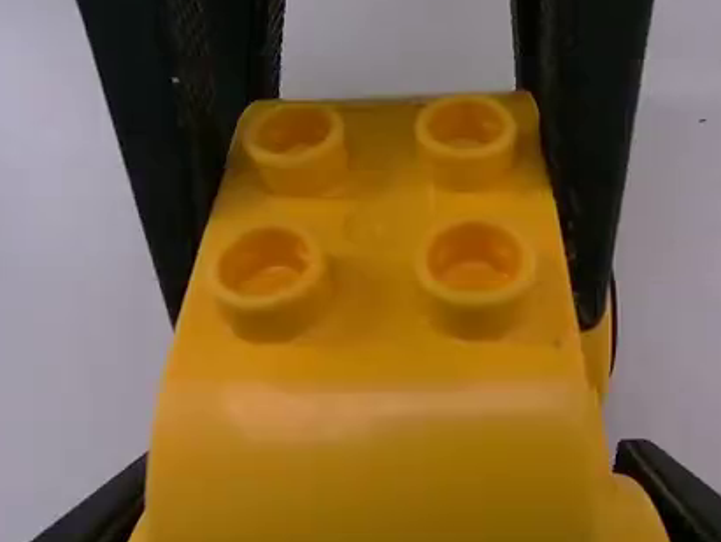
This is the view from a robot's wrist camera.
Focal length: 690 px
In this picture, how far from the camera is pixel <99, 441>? 11.7 centimeters
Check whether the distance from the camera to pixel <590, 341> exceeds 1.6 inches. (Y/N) Y
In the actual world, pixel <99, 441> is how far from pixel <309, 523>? 7.5 centimeters
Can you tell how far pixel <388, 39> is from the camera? 18.5 centimeters
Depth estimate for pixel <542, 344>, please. 5.7 centimeters
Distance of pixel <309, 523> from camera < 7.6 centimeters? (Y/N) Y
